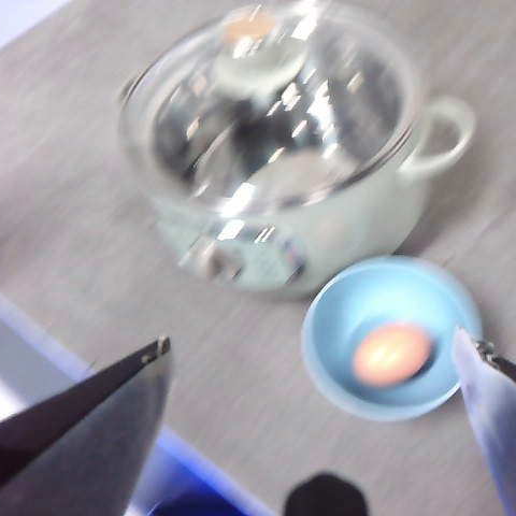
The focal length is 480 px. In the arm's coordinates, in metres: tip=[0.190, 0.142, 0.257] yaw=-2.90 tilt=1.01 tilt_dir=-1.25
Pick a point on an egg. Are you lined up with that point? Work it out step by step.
Egg: pixel (393, 349)
Where the gripper would land if lowered vertically: (357, 510)
Gap right in the picture ≈ 0.032 m
Gap up in the picture ≈ 0.095 m
Picture right, in the arm's axes = (cos(yaw), sin(yaw)) = (cos(-2.90), sin(-2.90)) = (-0.971, -0.239)
Picture up, in the arm's axes = (-sin(yaw), cos(yaw)) = (0.239, -0.971)
Move = gap right × picture right + gap up × picture up = 0.032 × (-0.971, -0.239) + 0.095 × (0.239, -0.971) = (-0.008, -0.100) m
Target = tip + move = (0.190, 0.142) + (-0.008, -0.100) = (0.182, 0.042) m
Distance to move = √((-0.008)² + (-0.100)²) = 0.100 m
Lined up (within 0.02 m)? 0.100 ≥ 0.02, so no
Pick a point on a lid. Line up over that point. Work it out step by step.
Lid: pixel (231, 117)
Where the gripper would land if lowered vertically: (357, 510)
Gap right in the picture ≈ -0.100 m
Gap up in the picture ≈ 0.307 m
Picture right, in the arm's axes = (cos(yaw), sin(yaw)) = (cos(-2.90), sin(-2.90)) = (-0.971, -0.239)
Picture up, in the arm's axes = (-sin(yaw), cos(yaw)) = (0.239, -0.971)
Move = gap right × picture right + gap up × picture up = -0.100 × (-0.971, -0.239) + 0.307 × (0.239, -0.971) = (0.170, -0.274) m
Target = tip + move = (0.190, 0.142) + (0.170, -0.274) = (0.360, -0.132) m
Distance to move = √(0.170² + (-0.274)²) = 0.322 m
Lined up before the move (within 0.02 m)? 0.322 ≥ 0.02, so no
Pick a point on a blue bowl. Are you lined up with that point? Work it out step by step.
Blue bowl: pixel (380, 290)
Where the gripper would land if lowered vertically: (357, 510)
Gap right in the picture ≈ 0.025 m
Gap up in the picture ≈ 0.151 m
Picture right, in the arm's axes = (cos(yaw), sin(yaw)) = (cos(-2.90), sin(-2.90)) = (-0.971, -0.239)
Picture up, in the arm's axes = (-sin(yaw), cos(yaw)) = (0.239, -0.971)
Move = gap right × picture right + gap up × picture up = 0.025 × (-0.971, -0.239) + 0.151 × (0.239, -0.971) = (0.012, -0.153) m
Target = tip + move = (0.190, 0.142) + (0.012, -0.153) = (0.202, -0.011) m
Distance to move = √(0.012² + (-0.153)²) = 0.153 m
Lined up (within 0.02 m)? 0.153 ≥ 0.02, so no
